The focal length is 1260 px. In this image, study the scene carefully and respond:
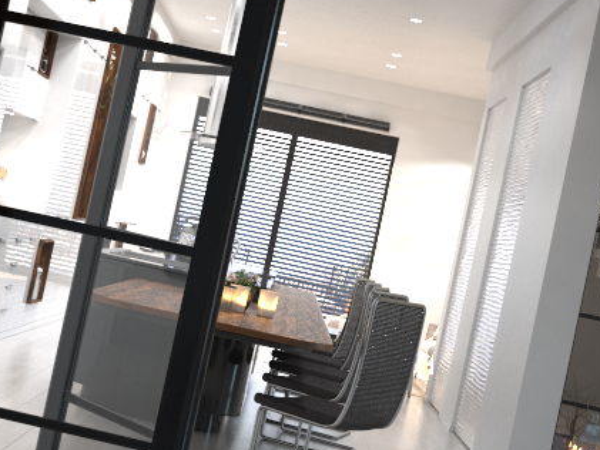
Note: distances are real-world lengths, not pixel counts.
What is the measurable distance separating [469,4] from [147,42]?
740 centimetres

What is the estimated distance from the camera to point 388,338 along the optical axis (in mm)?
5711

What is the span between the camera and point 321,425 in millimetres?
5626

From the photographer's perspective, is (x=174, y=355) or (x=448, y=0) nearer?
(x=174, y=355)

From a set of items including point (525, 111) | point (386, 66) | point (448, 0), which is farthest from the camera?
point (386, 66)

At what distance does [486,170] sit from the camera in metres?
11.0

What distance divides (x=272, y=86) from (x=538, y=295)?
28.8ft

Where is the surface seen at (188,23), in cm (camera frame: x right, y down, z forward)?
(-29, -53, 332)

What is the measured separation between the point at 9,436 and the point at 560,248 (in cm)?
479

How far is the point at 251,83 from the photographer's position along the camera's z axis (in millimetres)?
3309

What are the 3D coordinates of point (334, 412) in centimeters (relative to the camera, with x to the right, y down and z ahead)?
(15, 86, 588)

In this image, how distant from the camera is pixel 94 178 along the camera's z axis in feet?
10.9

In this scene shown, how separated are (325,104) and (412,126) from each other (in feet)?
3.65

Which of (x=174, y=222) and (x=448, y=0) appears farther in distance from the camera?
(x=448, y=0)

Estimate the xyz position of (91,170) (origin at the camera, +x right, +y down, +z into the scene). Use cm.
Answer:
(-55, -15, 331)

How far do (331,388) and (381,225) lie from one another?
9.12 m

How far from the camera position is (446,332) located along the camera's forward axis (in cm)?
1138

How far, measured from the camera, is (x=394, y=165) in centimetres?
1588

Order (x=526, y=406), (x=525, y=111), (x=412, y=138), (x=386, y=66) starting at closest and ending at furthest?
1. (x=526, y=406)
2. (x=525, y=111)
3. (x=386, y=66)
4. (x=412, y=138)

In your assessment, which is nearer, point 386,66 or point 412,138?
point 386,66

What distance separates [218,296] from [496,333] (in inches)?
221

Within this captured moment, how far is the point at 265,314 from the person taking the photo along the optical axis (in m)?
6.08

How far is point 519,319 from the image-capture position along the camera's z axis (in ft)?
26.1
